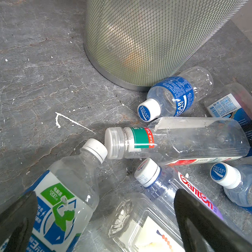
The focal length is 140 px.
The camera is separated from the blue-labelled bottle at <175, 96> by 21.6cm.
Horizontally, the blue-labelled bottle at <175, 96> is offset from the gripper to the right.
